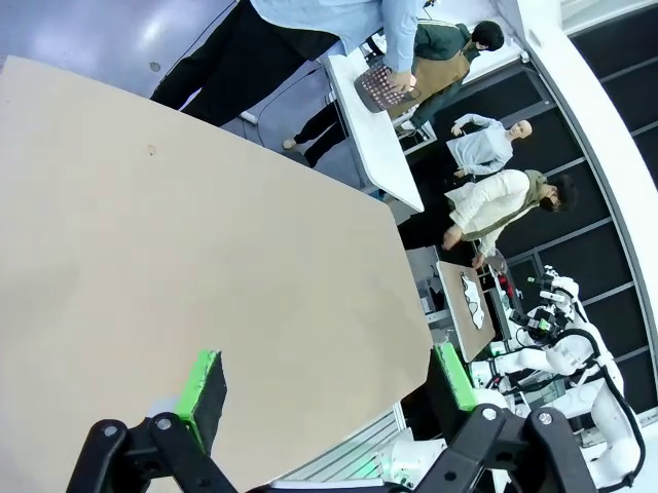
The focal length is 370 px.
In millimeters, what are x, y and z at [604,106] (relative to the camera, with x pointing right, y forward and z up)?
(3583, 3600, 1897)

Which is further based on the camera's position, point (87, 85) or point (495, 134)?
point (495, 134)

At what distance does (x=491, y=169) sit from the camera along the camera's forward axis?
2.995 m

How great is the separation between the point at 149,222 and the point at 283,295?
10.38 inches

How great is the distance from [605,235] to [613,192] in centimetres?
55.6

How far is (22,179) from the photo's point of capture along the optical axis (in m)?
0.307

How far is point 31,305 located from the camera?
28.5 centimetres

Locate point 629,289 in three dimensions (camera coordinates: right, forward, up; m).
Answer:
(3.736, 3.503, -0.451)

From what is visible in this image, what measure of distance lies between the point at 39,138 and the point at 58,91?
8.4 cm

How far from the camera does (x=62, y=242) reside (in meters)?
0.336

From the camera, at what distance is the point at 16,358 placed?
0.831 feet

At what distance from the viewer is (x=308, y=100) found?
3.164m

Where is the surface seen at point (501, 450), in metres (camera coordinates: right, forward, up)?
(0.051, 0.090, -0.058)

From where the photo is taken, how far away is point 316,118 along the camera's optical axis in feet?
7.767

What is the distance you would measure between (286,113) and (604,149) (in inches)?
152.97

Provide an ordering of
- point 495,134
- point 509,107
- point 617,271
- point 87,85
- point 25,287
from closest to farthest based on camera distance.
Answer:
point 25,287, point 87,85, point 495,134, point 617,271, point 509,107

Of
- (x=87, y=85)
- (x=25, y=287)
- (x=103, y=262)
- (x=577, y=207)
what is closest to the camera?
(x=25, y=287)

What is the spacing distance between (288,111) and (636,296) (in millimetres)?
4494

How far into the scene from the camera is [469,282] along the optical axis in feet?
8.086

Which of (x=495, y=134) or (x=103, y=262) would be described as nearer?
(x=103, y=262)

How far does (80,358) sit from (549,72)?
5.538 m

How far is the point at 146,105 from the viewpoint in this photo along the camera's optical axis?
50.4 centimetres

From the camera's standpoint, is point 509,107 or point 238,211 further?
point 509,107
